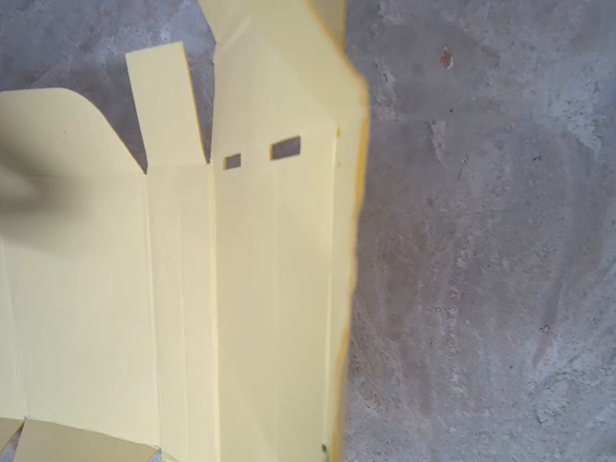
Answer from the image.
In three-dimensional space, how far apart are the spot at column 35, row 199 and the spot at column 551, row 262, in cm?
28

Find the distance between the spot at column 487, row 236 and the camera. [cm]
20

If I'm looking through this camera, how far away is the spot at column 432, row 95, in cm?
22

The spot at column 73, row 144: less than 10 centimeters from camera? Return a boolean.
false

